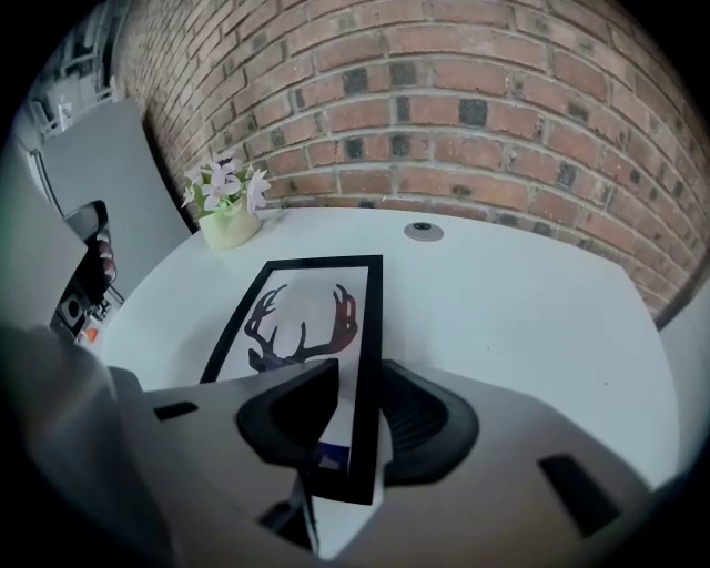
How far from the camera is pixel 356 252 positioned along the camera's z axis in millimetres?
222

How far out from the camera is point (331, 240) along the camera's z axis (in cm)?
25.2

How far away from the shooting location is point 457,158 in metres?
0.207

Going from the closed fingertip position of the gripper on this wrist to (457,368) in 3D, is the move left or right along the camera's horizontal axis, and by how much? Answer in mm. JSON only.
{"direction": "right", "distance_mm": 83}

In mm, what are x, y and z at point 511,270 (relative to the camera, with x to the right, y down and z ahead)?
(191, -11, 166)

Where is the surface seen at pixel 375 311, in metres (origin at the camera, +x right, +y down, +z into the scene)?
(0.015, 0.030, 0.156)

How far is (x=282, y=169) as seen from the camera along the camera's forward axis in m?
0.332

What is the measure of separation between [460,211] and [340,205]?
0.816 ft

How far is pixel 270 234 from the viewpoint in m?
0.298

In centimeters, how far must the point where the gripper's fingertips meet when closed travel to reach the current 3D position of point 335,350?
3.1

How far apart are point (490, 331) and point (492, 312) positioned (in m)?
0.022

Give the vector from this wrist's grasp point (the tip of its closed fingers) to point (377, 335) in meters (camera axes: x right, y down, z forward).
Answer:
(0.023, -0.005, 0.032)

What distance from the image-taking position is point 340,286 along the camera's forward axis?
0.599 ft

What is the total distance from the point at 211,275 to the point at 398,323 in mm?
312

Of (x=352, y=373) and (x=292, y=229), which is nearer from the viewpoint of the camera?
(x=352, y=373)

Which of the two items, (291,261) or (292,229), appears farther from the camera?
(292,229)

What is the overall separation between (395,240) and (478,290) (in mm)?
126

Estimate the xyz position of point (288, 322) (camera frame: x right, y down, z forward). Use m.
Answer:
(-0.071, 0.043, 0.158)

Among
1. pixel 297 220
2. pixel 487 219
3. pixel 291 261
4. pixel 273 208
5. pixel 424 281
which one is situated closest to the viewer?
pixel 424 281

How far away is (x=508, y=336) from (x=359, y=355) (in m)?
0.134

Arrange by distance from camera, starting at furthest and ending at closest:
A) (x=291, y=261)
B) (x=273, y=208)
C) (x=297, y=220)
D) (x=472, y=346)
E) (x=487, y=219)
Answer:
1. (x=273, y=208)
2. (x=297, y=220)
3. (x=487, y=219)
4. (x=291, y=261)
5. (x=472, y=346)

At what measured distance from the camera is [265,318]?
163mm

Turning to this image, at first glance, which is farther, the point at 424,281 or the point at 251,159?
the point at 251,159

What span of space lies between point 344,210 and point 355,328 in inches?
10.27

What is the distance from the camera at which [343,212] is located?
1.050 feet

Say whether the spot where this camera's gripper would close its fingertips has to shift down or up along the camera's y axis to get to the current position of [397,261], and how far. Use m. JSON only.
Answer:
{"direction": "up", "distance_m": 0.075}

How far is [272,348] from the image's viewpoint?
0.455 feet
